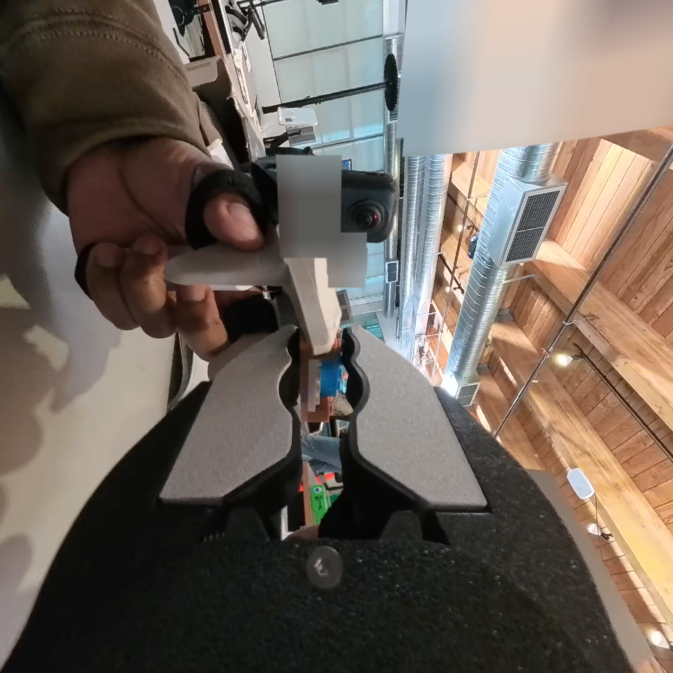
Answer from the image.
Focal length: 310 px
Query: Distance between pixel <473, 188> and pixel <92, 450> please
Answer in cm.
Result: roughly 521.0 cm
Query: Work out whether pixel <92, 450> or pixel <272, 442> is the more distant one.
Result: That would be pixel <92, 450>.
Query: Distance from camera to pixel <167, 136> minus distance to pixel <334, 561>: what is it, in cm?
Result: 11.4 cm farther.
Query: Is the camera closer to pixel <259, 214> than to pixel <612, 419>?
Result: Yes
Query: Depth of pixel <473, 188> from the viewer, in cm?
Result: It's about 449.3 cm away.
